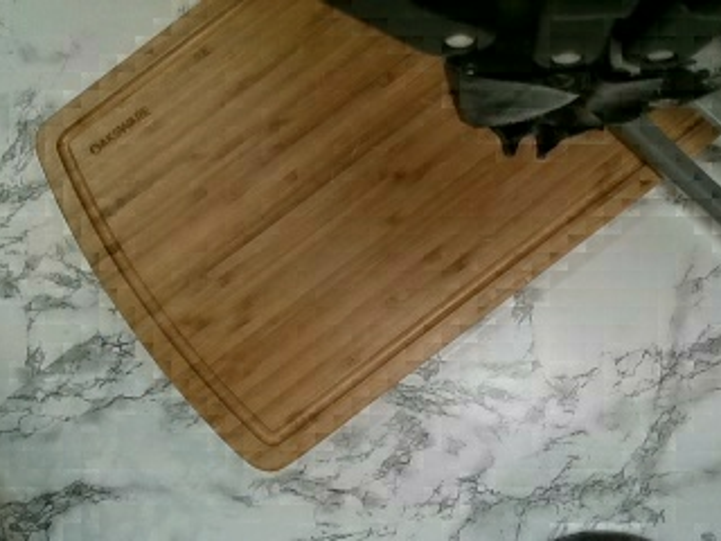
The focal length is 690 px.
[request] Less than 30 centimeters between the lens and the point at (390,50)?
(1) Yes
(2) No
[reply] (2)
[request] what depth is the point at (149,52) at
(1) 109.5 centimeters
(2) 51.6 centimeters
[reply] (2)
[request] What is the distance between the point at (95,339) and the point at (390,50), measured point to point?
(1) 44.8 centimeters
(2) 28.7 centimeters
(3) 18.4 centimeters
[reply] (2)
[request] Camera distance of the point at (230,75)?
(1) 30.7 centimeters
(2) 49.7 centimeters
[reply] (2)
